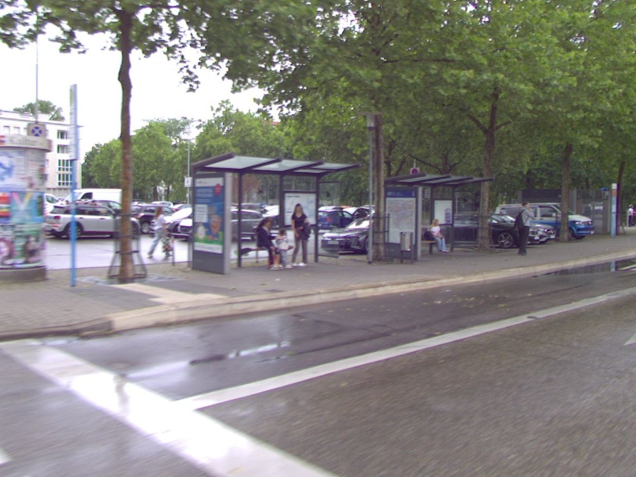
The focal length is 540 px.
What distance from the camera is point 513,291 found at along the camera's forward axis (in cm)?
1135

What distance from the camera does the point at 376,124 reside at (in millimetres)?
16982

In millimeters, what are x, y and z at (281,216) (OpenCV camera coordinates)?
(-1063, -596, 15480)

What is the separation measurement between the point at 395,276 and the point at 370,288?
160cm

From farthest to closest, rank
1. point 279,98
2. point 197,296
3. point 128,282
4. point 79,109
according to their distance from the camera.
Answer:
point 279,98, point 128,282, point 79,109, point 197,296

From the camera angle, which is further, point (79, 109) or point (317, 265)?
point (317, 265)

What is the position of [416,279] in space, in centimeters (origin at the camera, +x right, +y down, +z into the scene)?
(206, 84, 1195)

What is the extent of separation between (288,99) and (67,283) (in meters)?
8.60

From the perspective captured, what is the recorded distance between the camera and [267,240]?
47.3 ft

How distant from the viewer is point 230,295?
28.4 feet

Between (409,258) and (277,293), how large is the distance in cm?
936

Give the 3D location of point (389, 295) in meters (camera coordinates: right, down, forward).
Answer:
(1.37, 1.07, 10.94)

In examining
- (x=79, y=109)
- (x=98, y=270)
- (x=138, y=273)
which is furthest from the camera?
(x=98, y=270)

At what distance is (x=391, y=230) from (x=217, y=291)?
10458 mm

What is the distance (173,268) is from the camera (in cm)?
1330

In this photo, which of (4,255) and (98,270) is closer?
(4,255)

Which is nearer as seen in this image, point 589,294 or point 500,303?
point 500,303

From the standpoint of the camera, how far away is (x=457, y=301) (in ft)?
32.4

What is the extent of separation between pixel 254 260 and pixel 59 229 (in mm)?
10067

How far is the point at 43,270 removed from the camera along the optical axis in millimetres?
12618

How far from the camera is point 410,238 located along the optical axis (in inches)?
656

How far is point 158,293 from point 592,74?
15907 millimetres

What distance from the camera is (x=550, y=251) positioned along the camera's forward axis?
68.2 feet
